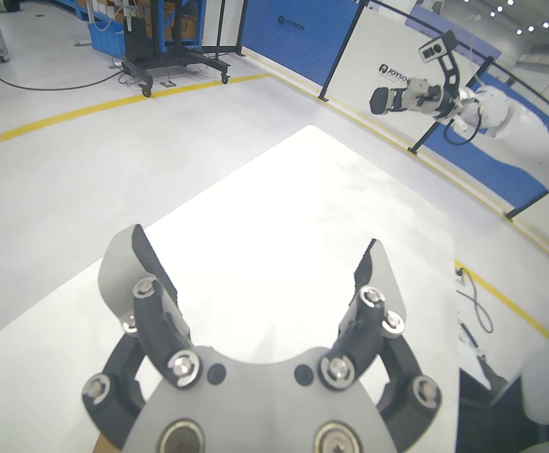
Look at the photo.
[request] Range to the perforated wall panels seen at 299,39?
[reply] The image puts the perforated wall panels seen at 299,39 at a depth of 8.5 ft.
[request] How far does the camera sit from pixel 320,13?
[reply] The z-distance from the camera to pixel 320,13 is 7.5 ft.
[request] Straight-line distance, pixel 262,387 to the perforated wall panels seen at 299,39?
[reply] The straight-line distance between pixel 262,387 and the perforated wall panels seen at 299,39 is 12.0 ft.
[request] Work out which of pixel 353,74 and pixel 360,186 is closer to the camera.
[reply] Checking pixel 353,74 against pixel 360,186, the one with less depth is pixel 360,186.
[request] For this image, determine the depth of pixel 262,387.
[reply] By my estimate, pixel 262,387 is 0.2 ft from the camera.
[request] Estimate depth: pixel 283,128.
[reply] Along the camera's viewing axis, pixel 283,128 is 6.6 ft out.
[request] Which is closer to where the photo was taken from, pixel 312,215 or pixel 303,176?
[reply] Looking at pixel 312,215 and pixel 303,176, what sits nearer the lens is pixel 312,215.
